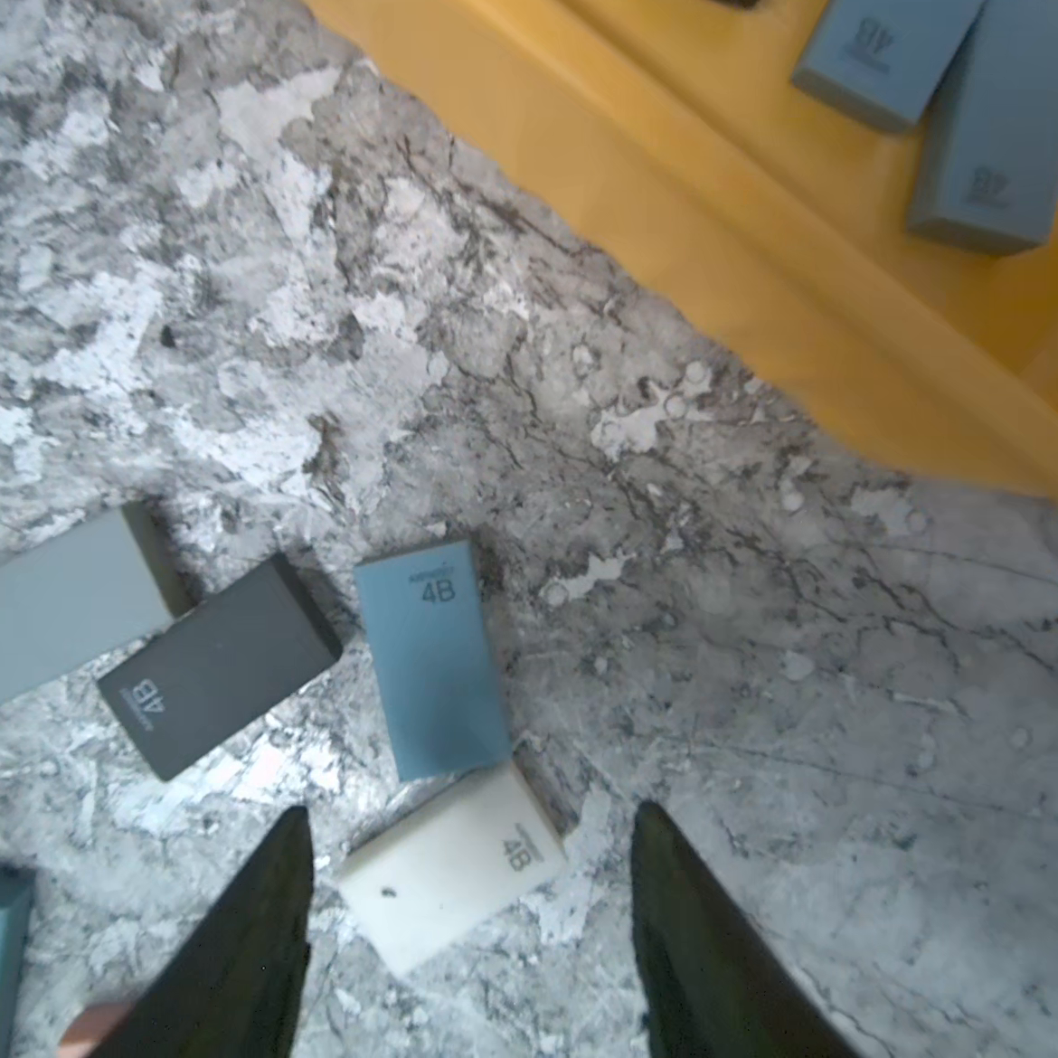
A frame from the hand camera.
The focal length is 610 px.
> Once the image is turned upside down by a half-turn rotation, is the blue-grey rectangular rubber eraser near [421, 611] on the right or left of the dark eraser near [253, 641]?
Left
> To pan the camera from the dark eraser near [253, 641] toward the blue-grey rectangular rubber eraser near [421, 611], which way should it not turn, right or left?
Left
